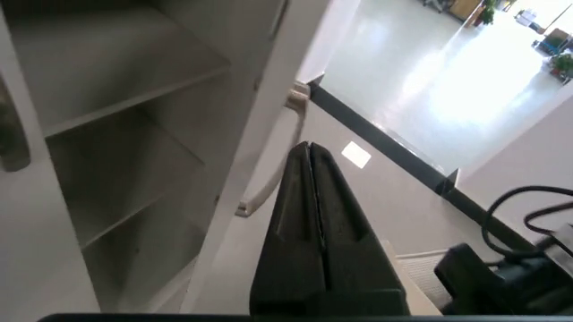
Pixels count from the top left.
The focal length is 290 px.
Depth of the surface at (532,169) from the viewer in centimeters?

Its depth is about 117.6 centimeters.

Depth of the surface at (391,141) from the viewer in centimeters?

Its depth is about 165.7 centimeters.

Depth of the surface at (552,154) from the viewer in centimeters?

Its depth is about 112.2 centimeters.

Depth of the surface at (548,115) from the viewer in centimeters?

Its depth is about 109.9 centimeters.

Depth of the surface at (551,165) from the viewer in centimeters?

Its depth is about 113.3 centimeters.

